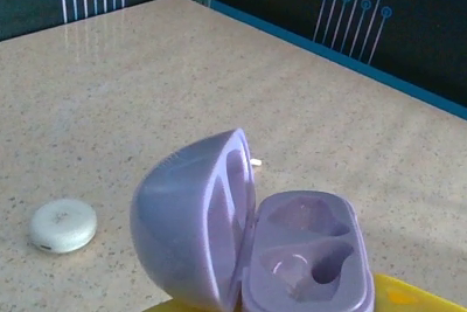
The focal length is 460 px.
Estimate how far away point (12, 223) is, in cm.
36.7
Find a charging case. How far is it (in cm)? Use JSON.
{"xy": [292, 252], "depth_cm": 7.4}
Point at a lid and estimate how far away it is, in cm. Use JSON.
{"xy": [193, 206], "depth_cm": 6.2}
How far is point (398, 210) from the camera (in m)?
0.484
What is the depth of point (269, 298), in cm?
6.3
